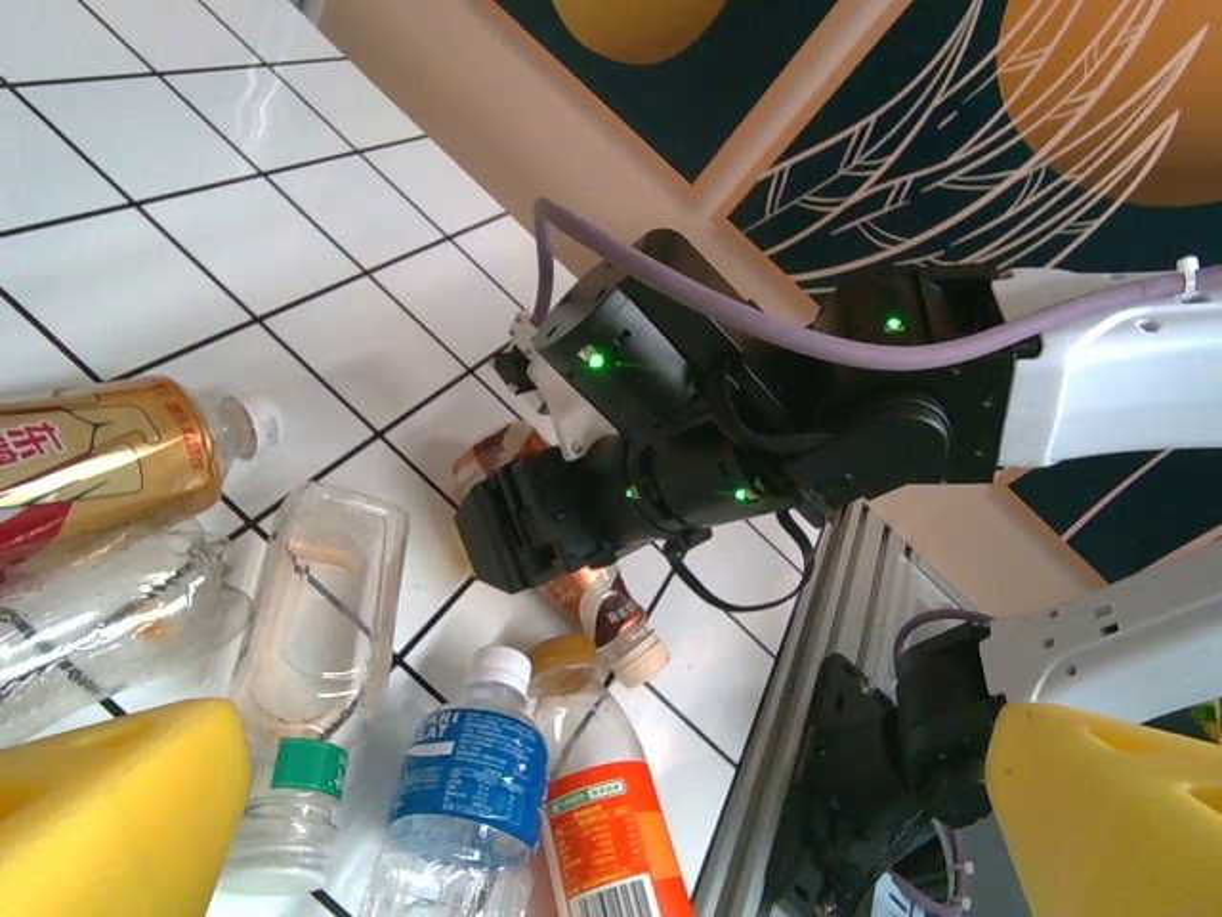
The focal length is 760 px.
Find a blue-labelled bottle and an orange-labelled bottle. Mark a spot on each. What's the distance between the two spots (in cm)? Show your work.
Blue-labelled bottle: pixel (461, 849), depth ~ 30.4 cm
Orange-labelled bottle: pixel (613, 864), depth ~ 31.9 cm
Difference in the image plane ~ 6.4 cm
Depth difference = 31.9 - 30.4 = 1.5 cm
Straight-line distance = sqrt(difference in the image plane**2 + depth difference**2) = sqrt(6.4**2 + 1.5**2) = 6.6 cm
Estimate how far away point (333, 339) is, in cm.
47.5
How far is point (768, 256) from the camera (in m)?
0.67
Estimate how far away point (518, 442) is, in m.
0.45
